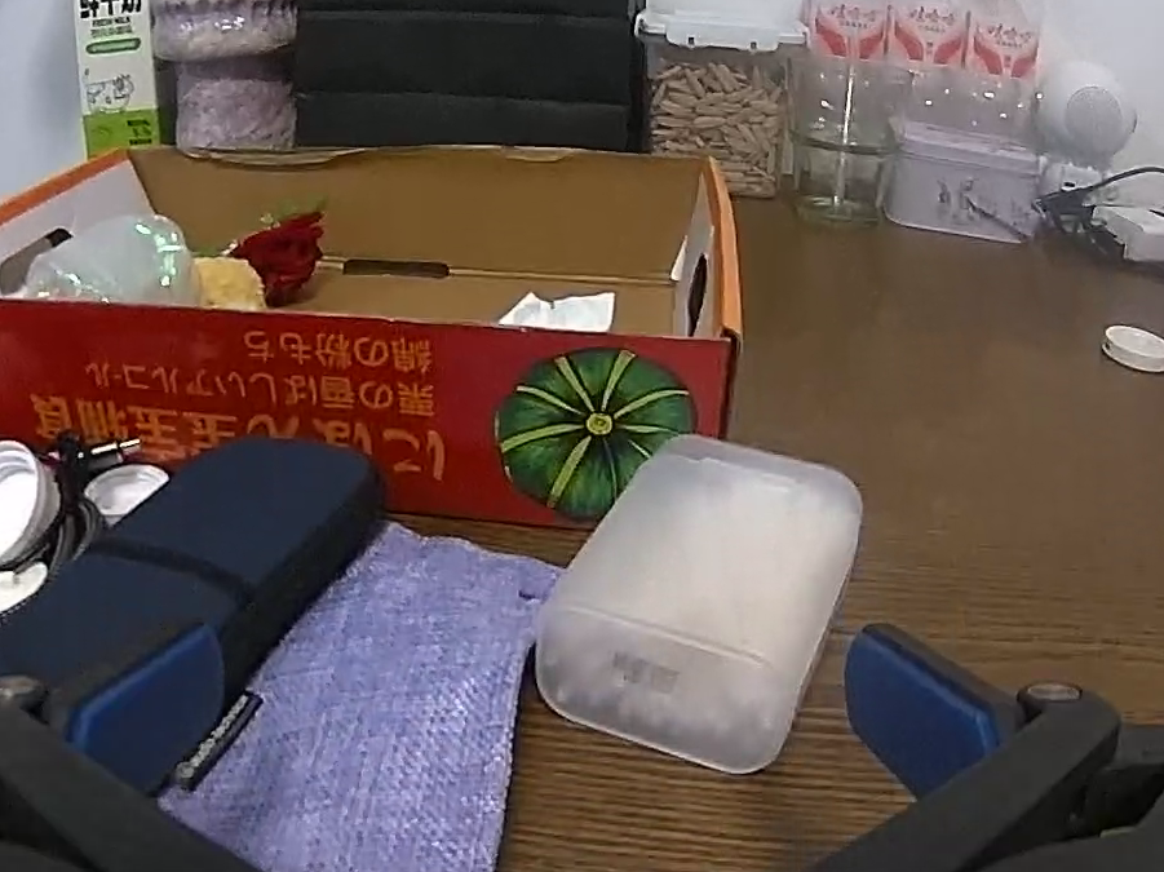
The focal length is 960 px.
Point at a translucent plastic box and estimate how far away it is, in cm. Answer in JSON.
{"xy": [681, 632], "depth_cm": 21.2}
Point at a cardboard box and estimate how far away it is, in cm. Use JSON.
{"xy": [394, 358], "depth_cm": 28.0}
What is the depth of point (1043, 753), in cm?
7.4
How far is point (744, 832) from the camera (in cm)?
19.9
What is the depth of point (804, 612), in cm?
21.6
